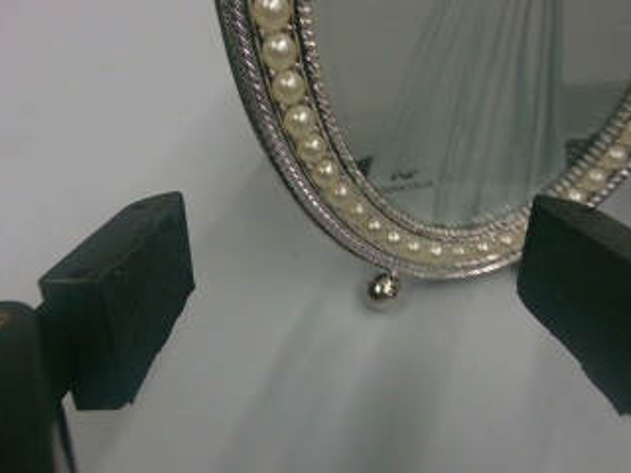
Which is farther away in this picture, the surface at <440, 405> or the surface at <213, 115>? -> surface at <213, 115>
I wonder if the surface at <434, 377> is further away from the camera than the surface at <604, 247>. -> yes
Quick one: depth of the surface at <140, 324>? Use mm. -> 76
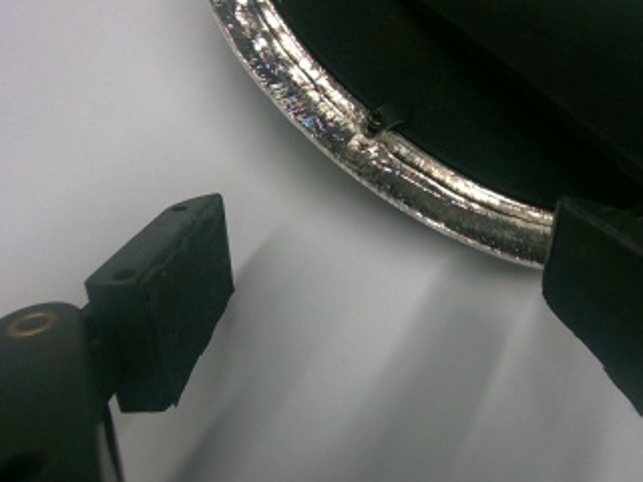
Which is farther away in this picture, the surface at <437, 272> or the surface at <175, 364>? -> surface at <437, 272>
I wonder if the surface at <224, 137> is further away from the camera than the surface at <557, 260>. -> yes
Quick one: depth of the surface at <276, 221>? Use mm. -> 118
